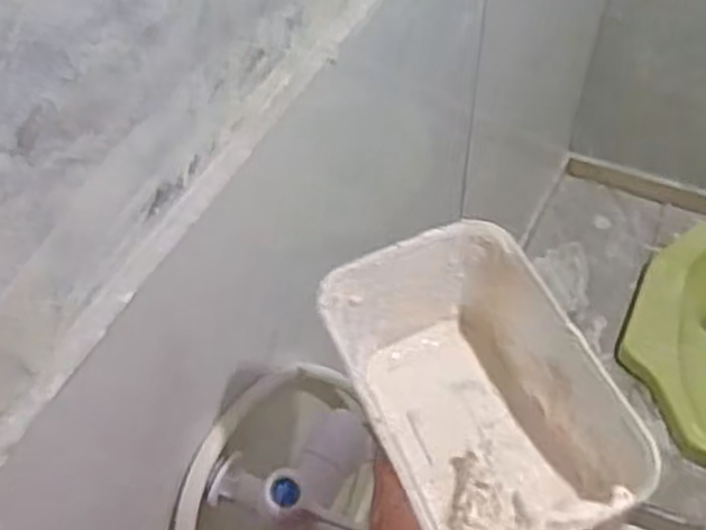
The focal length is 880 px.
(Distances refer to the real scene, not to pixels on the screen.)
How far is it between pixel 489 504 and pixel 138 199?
23.2cm

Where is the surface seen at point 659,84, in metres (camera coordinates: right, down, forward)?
(0.543, -0.321, 1.548)

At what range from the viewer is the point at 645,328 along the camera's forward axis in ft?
4.948

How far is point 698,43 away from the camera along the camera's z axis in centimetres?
145.6

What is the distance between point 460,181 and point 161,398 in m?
0.523

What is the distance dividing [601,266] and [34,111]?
1.404 m

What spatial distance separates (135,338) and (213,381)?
12.9 centimetres

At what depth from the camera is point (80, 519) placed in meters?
0.496

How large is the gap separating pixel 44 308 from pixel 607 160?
1.464 meters

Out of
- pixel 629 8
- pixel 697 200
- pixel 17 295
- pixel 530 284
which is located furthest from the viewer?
pixel 697 200

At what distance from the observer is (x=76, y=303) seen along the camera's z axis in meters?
0.417

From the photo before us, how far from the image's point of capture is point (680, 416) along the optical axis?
1.431m

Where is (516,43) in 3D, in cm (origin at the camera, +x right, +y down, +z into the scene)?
(24.1, -32.6, 127.0)

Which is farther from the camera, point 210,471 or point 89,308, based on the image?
point 210,471

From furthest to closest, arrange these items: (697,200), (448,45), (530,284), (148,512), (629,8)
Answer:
(697,200)
(629,8)
(448,45)
(148,512)
(530,284)

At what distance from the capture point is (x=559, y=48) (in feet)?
4.610

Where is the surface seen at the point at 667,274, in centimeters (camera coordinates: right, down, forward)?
(55.1, 1.4, 156.1)

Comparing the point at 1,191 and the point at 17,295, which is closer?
the point at 1,191

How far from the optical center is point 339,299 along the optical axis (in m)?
0.493

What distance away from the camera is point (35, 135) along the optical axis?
34.4 centimetres

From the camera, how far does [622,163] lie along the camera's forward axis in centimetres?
169.7
